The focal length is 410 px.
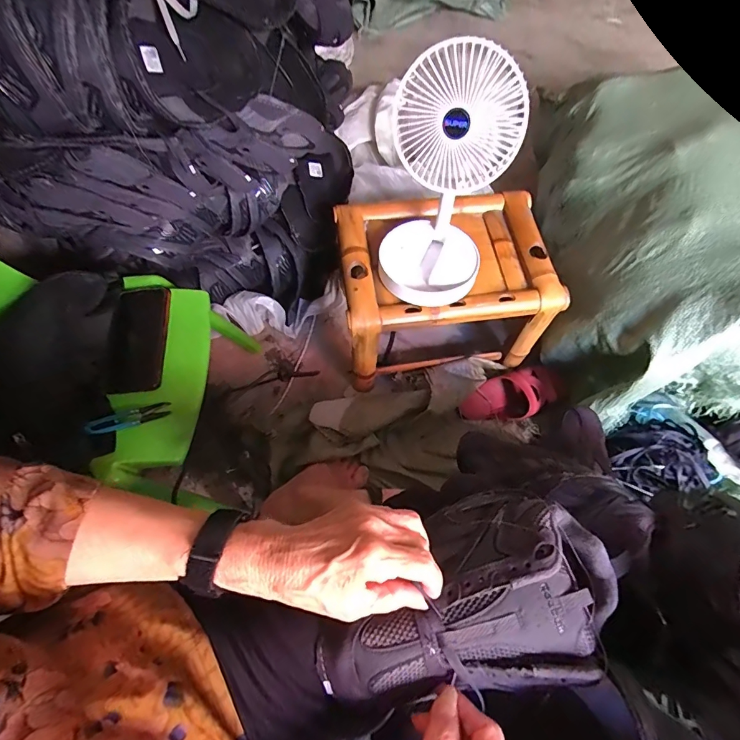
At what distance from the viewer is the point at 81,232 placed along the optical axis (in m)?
0.74

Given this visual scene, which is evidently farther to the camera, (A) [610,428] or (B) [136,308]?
(A) [610,428]

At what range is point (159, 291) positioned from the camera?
2.104 ft

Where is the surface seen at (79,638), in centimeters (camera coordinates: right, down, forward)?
(-20.7, 19.1, 29.1)

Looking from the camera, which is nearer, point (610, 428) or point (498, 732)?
point (498, 732)

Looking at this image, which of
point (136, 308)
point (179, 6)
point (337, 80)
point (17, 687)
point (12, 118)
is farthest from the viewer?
point (337, 80)

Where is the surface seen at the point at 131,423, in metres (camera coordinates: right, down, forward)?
(-0.311, 0.070, 0.531)

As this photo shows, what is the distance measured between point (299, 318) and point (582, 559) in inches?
28.36

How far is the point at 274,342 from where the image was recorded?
35.92 inches

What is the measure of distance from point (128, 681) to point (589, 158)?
3.298 ft

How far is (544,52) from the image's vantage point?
1489mm

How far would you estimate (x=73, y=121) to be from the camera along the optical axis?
1.606 ft

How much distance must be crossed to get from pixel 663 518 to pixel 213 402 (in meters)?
0.75

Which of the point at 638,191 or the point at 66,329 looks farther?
the point at 638,191

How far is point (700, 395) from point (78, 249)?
1162mm

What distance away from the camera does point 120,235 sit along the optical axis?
0.71 metres

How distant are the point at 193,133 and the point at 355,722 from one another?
727 millimetres

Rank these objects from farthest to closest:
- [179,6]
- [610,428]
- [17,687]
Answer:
1. [610,428]
2. [179,6]
3. [17,687]

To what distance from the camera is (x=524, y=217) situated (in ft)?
2.41

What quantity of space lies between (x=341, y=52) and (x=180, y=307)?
4.325 ft

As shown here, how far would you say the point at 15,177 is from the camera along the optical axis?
22.44 inches

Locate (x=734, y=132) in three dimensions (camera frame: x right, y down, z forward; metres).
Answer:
(0.593, -0.386, 0.663)

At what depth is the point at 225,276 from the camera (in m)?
0.84
